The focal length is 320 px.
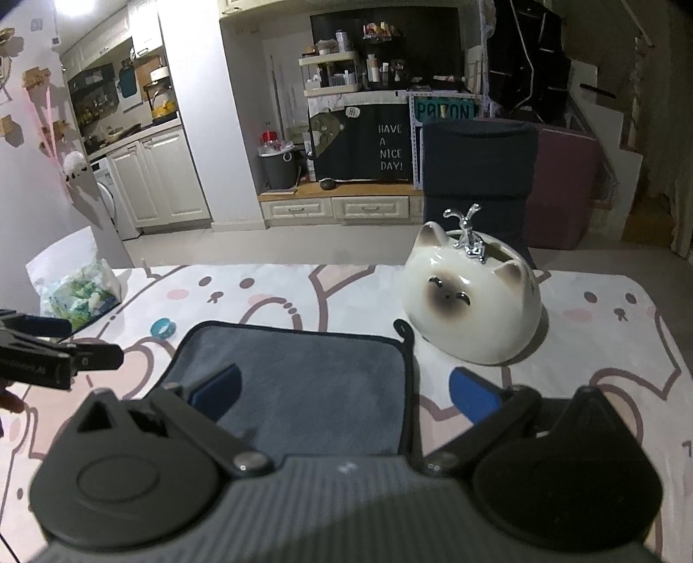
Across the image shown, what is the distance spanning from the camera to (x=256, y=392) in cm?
32.4

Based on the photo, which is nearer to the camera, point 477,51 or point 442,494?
point 442,494

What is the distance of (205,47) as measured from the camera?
4.336 ft

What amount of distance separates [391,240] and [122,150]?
7.295 feet

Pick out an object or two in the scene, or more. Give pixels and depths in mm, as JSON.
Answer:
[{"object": "cat-shaped ceramic pot", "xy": [472, 303], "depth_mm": 299}]

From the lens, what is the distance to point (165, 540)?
3.3 centimetres

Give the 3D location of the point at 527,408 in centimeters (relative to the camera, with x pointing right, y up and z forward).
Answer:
(5.0, -3.0, 7.5)

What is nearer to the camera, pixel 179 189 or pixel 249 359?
pixel 249 359

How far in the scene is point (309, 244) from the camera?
6.486 feet

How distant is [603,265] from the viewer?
1.544m

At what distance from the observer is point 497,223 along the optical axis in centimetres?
90.9

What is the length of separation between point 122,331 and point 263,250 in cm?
159.8

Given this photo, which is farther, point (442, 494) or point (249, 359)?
point (249, 359)

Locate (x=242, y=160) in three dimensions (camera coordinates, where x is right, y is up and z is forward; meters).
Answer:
(-0.660, 0.861, 1.809)

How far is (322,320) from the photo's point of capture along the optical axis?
41.1cm

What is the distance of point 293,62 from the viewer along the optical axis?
1738 millimetres

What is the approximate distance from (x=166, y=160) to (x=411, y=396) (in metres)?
2.435

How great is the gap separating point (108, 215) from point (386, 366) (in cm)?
121.5
